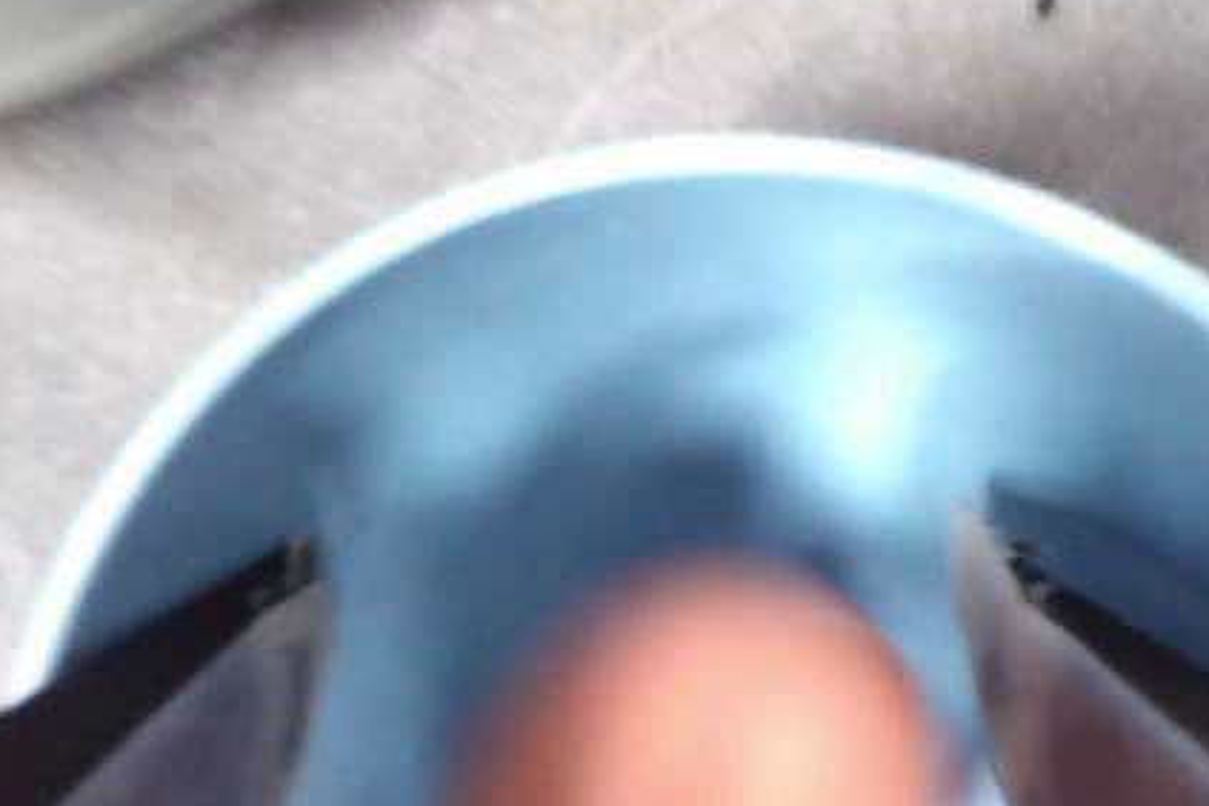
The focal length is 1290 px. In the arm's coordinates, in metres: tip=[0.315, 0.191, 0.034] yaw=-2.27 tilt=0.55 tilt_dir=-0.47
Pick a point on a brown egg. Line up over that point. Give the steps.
Brown egg: at (701, 784)
Where the gripper would land: (650, 573)
Error right in the picture ≈ 0.006 m
Error up in the picture ≈ -0.018 m
Picture right, in the arm's axes = (cos(yaw), sin(yaw)) = (cos(-2.27), sin(-2.27)) = (-0.644, -0.765)
Picture up, in the arm's axes = (-sin(yaw), cos(yaw)) = (0.765, -0.644)
Move = error right × picture right + error up × picture up = 0.006 × (-0.644, -0.765) + (-0.018) × (0.765, -0.644) = (-0.018, 0.007) m
Target = tip + move = (0.315, 0.191) + (-0.018, 0.007) = (0.297, 0.198) m
Length of the move = √((-0.018)² + 0.007²) = 0.019 m
Lined up before moving (within 0.02 m)? 0.019 < 0.02, so yes
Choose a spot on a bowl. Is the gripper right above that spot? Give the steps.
Bowl: at (858, 301)
Where the gripper would land: (650, 573)
Error right in the picture ≈ 0.021 m
Error up in the picture ≈ 0.027 m
Picture right, in the arm's axes = (cos(yaw), sin(yaw)) = (cos(-2.27), sin(-2.27)) = (-0.644, -0.765)
Picture up, in the arm's axes = (-sin(yaw), cos(yaw)) = (0.765, -0.644)
Move = error right × picture right + error up × picture up = 0.021 × (-0.644, -0.765) + 0.027 × (0.765, -0.644) = (0.007, -0.033) m
Target = tip + move = (0.315, 0.191) + (0.007, -0.033) = (0.322, 0.158) m
Length of the move = √(0.007² + (-0.033)²) = 0.034 m
Lined up (within 0.02 m)? 0.034 ≥ 0.02, so no
